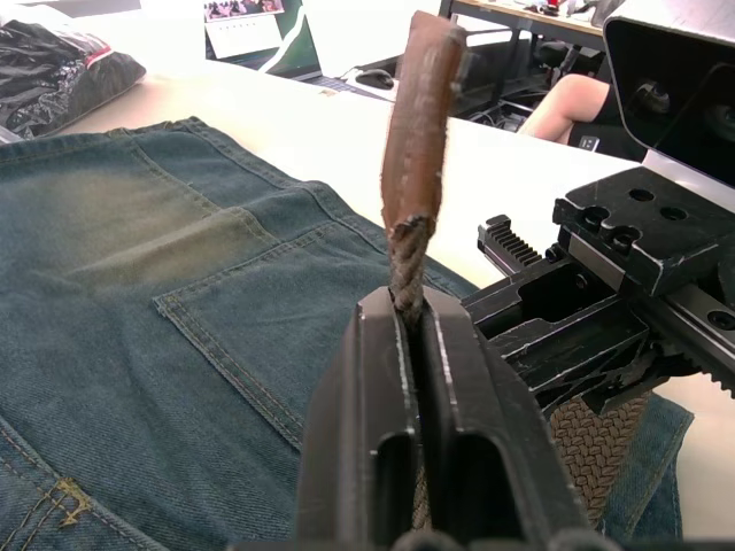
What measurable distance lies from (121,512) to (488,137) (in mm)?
495

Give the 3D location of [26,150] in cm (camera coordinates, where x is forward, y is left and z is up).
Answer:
(34.1, 25.7, 9.0)

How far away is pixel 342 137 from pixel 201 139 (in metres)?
0.141

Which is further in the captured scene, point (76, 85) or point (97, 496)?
point (76, 85)

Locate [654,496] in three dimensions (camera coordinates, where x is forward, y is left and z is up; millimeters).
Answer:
(184, -122, -96)

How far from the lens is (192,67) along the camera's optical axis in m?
0.556

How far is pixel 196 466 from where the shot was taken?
177 mm

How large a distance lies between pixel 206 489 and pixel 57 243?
192mm

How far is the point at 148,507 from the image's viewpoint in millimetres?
163

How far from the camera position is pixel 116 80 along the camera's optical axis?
473 mm

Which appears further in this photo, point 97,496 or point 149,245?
point 149,245

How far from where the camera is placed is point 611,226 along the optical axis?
11.4 cm

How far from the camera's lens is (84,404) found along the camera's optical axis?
0.629ft

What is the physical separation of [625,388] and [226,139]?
0.382 m

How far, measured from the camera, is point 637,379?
0.433 ft

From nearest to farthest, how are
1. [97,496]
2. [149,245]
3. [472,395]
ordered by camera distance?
[472,395] → [97,496] → [149,245]

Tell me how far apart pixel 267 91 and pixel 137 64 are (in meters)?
0.146

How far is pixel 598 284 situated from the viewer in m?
0.126

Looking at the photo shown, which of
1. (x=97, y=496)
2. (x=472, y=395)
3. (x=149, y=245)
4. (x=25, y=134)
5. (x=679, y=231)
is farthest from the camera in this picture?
(x=25, y=134)

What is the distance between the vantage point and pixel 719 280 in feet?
0.361

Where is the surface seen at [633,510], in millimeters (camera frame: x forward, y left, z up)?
(178, -109, -98)

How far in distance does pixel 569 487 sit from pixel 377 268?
240 mm

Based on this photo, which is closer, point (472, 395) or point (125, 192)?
point (472, 395)
